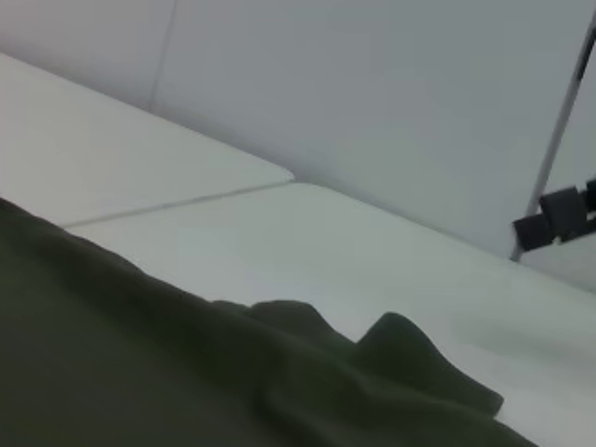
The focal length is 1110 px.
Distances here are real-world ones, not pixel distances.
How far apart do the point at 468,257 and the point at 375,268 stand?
0.128m

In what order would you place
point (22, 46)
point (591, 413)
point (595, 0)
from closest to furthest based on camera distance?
point (591, 413)
point (595, 0)
point (22, 46)

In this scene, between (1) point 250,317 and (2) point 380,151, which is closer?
(1) point 250,317

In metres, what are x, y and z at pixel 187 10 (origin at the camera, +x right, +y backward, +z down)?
(-0.101, -1.020, -0.196)

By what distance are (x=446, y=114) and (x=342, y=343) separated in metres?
0.369

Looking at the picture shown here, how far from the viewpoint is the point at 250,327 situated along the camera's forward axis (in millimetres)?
547

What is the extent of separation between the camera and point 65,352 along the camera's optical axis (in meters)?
0.520

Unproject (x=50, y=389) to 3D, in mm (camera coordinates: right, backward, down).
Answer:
(-105, -484, 70)

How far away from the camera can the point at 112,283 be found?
593 mm

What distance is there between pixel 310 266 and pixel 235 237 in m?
0.056

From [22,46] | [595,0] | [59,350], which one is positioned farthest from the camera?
[22,46]

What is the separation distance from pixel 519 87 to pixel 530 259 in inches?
5.54

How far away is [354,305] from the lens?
0.698m

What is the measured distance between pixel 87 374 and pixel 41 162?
1.062 feet

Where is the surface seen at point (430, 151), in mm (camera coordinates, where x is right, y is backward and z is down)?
(111, -934, -61)

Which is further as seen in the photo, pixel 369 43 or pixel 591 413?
pixel 369 43

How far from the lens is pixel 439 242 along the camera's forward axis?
0.905 metres

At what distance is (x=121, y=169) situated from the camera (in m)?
0.842

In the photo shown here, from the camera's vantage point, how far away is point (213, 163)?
3.063 feet

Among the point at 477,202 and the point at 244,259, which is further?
the point at 477,202

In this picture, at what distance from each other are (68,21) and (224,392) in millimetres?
648

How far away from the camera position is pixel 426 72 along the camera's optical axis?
36.39 inches

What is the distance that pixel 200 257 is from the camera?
2.308ft
